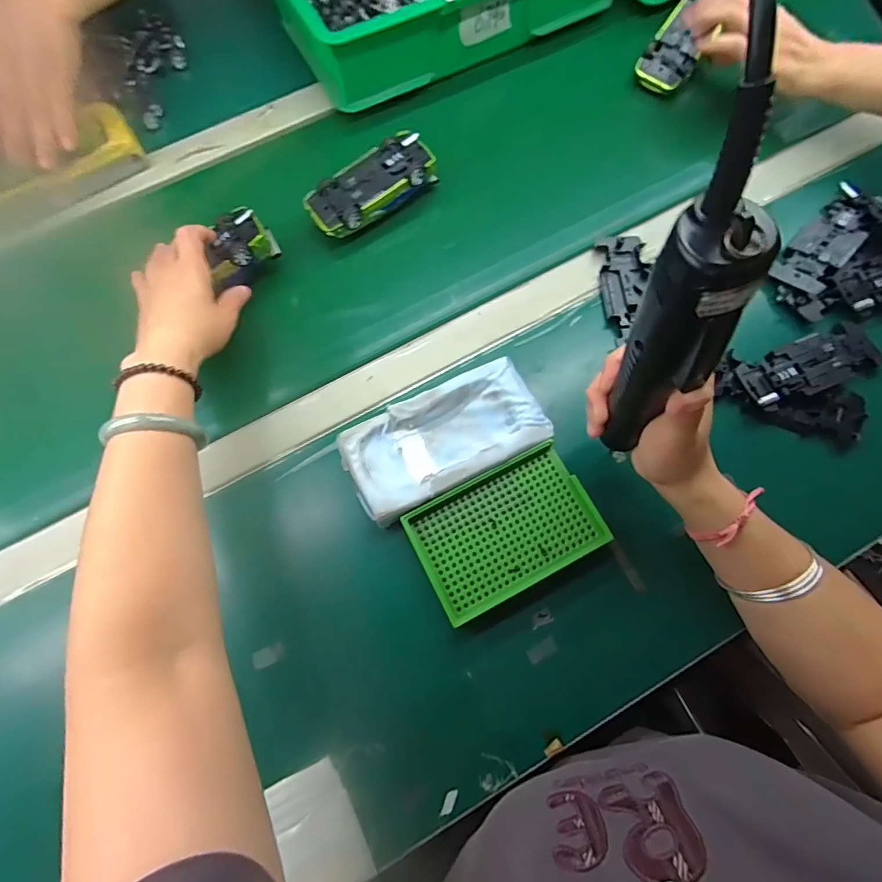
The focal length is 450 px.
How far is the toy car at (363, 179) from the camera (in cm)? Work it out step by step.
Opposite edges: (315, 225), (430, 150)
True size ≈ 14.0 cm
Size in pixels = √((430 − 315)² + (225 − 150)²) = 137 px
Depth = focal length × true size / size in pixels = 450 × 14.0 / 137 = 46.0 cm
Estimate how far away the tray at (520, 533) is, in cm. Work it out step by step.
Opposite edges: (426, 575), (584, 489)
True size ≈ 14.0 cm
Size in pixels = √((584 − 426)² + (575 − 489)²) = 180 px
Depth = focal length × true size / size in pixels = 450 × 14.0 / 180 = 35.0 cm
